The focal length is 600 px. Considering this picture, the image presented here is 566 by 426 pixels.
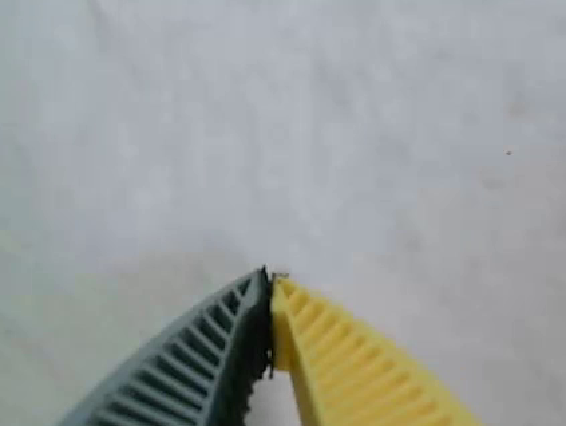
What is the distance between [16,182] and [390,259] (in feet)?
0.29

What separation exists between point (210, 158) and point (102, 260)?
0.111ft

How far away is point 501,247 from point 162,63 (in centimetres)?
9.1

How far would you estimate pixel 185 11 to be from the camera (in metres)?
0.15

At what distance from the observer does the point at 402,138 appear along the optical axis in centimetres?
14.0

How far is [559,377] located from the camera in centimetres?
12.9

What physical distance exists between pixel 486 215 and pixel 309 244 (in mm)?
41

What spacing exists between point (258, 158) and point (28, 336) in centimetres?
6.5

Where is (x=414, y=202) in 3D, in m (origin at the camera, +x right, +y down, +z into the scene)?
(0.030, -0.002, 0.137)

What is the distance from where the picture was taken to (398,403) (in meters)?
0.09

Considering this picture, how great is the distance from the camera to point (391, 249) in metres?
0.14

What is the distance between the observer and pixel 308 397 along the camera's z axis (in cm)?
10.1

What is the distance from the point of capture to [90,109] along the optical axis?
0.15 metres

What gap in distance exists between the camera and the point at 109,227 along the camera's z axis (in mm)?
142

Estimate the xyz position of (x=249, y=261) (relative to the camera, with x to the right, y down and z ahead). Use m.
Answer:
(-0.008, 0.011, 0.138)

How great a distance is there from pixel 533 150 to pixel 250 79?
2.70 inches

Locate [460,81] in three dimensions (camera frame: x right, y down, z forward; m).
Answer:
(0.042, -0.031, 0.141)

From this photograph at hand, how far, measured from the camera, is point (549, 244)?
0.438 ft
